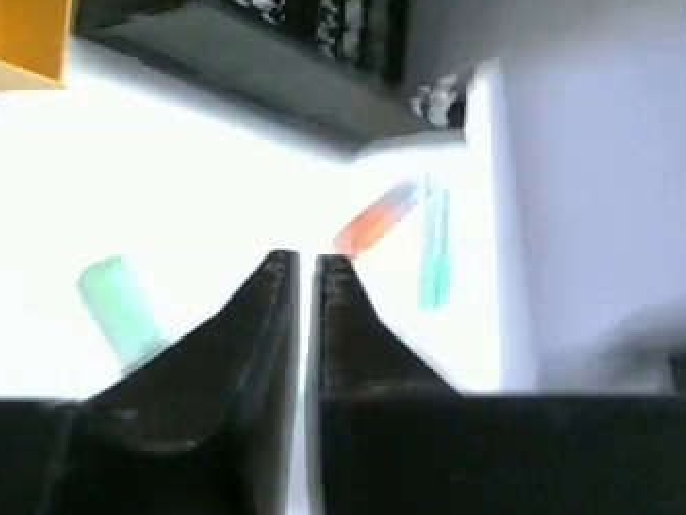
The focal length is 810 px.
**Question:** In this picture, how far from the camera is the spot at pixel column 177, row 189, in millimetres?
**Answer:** approximately 442 millimetres

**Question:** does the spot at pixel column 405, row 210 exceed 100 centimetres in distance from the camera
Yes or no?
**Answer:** no

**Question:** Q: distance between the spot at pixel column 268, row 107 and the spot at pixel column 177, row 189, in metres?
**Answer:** approximately 0.092 metres

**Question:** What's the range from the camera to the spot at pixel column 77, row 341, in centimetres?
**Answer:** approximately 39.2 centimetres

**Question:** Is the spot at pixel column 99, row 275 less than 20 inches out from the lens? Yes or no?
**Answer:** yes

